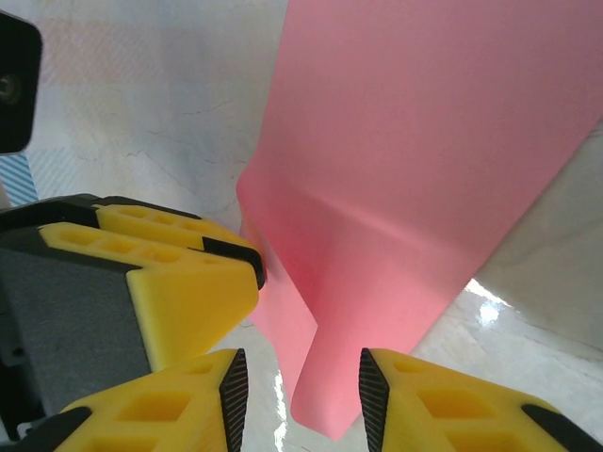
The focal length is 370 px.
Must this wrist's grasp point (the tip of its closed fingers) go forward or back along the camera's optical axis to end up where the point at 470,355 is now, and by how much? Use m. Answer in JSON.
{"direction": "forward", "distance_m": 0.019}

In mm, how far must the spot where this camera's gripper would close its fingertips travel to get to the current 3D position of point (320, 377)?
84

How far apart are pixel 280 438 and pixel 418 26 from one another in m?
0.215

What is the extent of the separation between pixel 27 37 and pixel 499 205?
5.97 inches

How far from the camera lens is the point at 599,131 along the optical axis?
7.6 cm

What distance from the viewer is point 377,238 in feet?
0.407

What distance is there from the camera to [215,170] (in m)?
0.180

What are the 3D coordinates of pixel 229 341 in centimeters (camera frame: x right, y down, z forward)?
(-4.1, 6.9, 22.3)

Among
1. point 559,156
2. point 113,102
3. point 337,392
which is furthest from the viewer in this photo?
point 113,102

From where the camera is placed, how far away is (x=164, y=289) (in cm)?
9.7

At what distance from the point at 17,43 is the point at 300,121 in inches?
3.66

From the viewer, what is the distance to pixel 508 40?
8.3 centimetres

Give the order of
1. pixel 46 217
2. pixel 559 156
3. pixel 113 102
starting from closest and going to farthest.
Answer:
pixel 559 156
pixel 46 217
pixel 113 102

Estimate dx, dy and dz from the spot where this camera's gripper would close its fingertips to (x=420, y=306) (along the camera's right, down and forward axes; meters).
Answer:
(0.039, -0.009, 0.027)

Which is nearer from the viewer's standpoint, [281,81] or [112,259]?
[112,259]

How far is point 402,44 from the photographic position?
3.91 inches

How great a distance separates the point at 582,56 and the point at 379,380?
0.255ft

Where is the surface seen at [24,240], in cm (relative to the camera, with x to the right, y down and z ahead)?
(-7.3, 0.4, 9.8)

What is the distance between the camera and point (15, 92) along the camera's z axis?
121 mm

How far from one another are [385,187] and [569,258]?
0.167ft

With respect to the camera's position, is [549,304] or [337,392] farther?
[337,392]

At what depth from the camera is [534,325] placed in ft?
0.316

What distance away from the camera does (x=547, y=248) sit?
0.089 metres

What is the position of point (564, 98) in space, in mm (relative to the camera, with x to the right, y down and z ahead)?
(57, -28, 78)

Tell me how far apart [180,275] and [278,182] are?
0.210 feet

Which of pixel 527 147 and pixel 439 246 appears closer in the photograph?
pixel 527 147

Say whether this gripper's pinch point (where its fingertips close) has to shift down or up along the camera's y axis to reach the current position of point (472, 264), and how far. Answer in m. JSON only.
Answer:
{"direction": "up", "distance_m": 0.025}
